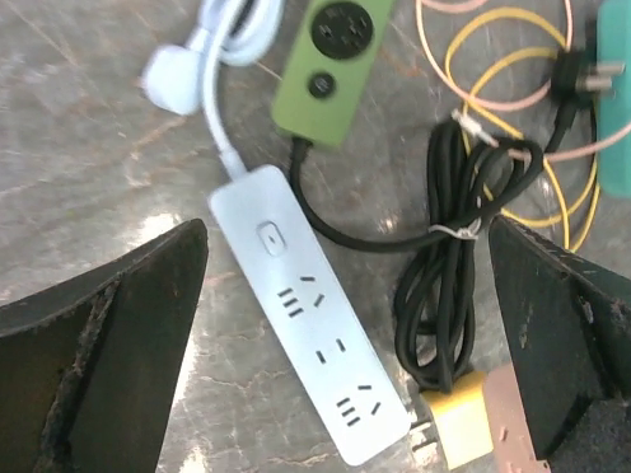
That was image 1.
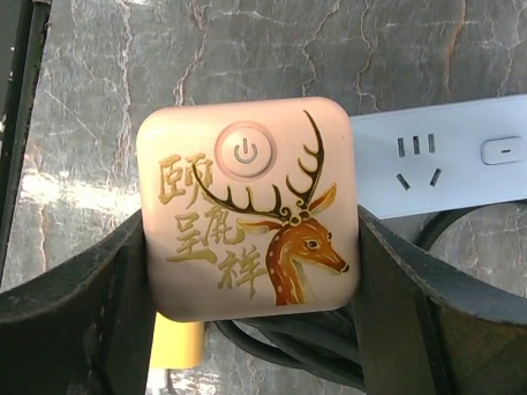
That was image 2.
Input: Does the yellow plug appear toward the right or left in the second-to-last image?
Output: right
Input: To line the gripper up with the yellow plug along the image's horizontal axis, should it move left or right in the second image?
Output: left
